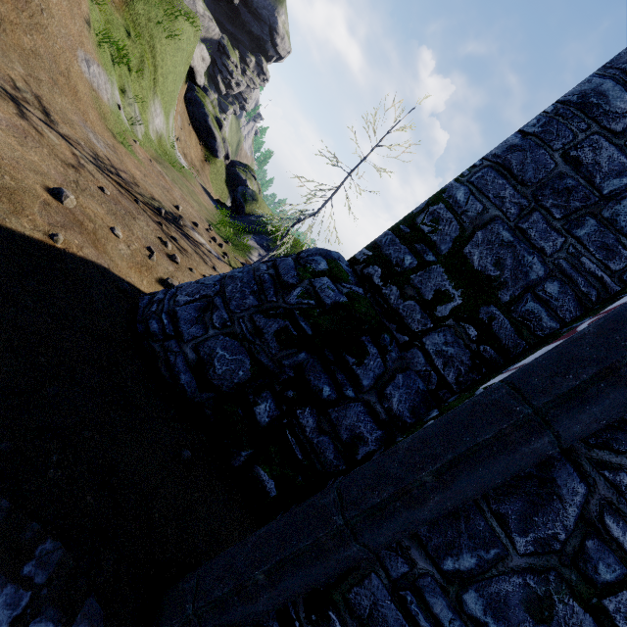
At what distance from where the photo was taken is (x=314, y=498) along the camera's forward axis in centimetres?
236

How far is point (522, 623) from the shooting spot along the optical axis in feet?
6.11

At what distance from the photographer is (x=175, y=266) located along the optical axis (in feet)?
23.7

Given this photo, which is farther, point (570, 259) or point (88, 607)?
point (570, 259)

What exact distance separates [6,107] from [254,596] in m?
8.22

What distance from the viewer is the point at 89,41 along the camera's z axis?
10344 millimetres

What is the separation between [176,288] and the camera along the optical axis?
5.02 m

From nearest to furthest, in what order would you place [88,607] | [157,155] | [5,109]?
[88,607]
[5,109]
[157,155]

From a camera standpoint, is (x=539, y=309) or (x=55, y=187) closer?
(x=539, y=309)

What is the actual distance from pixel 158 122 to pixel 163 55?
3.35m

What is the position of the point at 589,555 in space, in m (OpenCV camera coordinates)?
(1.60, 1.40, 1.82)

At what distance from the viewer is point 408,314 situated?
4.73 m

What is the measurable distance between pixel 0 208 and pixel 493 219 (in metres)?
6.34

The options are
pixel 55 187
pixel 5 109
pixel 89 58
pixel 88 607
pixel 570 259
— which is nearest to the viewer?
pixel 88 607

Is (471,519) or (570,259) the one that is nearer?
(471,519)

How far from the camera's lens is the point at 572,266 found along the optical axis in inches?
164

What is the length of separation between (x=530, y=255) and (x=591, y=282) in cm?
78

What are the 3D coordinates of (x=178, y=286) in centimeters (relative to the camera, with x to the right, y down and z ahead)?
(-220, -44, 513)

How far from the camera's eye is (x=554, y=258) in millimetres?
4254

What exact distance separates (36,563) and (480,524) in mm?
2960

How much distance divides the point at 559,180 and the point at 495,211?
887 mm

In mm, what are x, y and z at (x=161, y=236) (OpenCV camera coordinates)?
(-3793, -1915, 7805)

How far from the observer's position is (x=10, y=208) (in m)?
3.79
